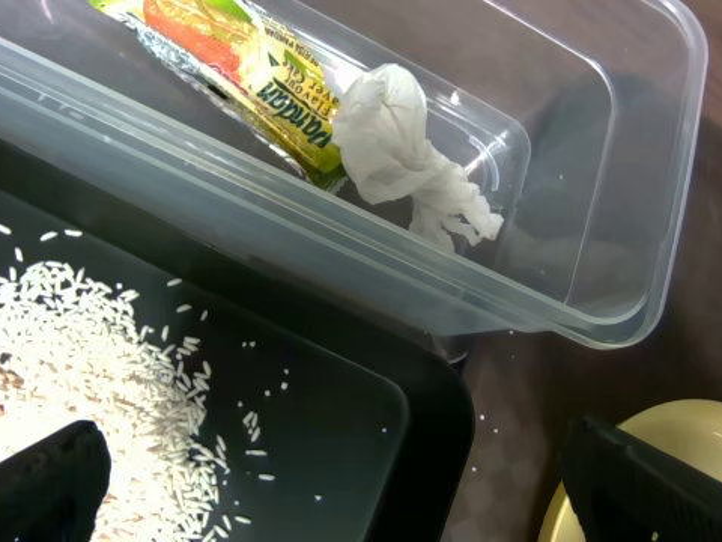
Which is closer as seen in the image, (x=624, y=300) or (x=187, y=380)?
(x=624, y=300)

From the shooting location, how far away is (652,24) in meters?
0.180

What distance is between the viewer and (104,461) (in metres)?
0.097

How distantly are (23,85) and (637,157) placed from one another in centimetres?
19.6

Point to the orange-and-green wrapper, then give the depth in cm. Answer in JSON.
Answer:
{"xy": [251, 68], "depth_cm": 22.2}

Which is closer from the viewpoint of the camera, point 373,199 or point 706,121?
point 373,199

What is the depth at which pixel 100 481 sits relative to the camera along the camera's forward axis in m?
0.094

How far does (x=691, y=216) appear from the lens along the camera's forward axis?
0.301m

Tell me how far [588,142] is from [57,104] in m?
0.198

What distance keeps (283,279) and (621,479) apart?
141 millimetres

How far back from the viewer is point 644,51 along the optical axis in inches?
7.32

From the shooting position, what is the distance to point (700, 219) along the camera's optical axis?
0.302 meters

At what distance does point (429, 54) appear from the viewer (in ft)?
0.815

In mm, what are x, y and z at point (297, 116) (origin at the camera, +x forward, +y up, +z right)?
(222, 71, -30)

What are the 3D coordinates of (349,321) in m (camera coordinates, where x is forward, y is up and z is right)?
(0.203, -0.021, -0.005)

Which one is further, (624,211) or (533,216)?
(533,216)

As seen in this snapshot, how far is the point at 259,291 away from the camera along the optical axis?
0.203 m

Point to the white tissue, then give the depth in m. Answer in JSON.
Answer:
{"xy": [409, 151], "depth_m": 0.196}

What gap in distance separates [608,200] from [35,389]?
0.227 meters
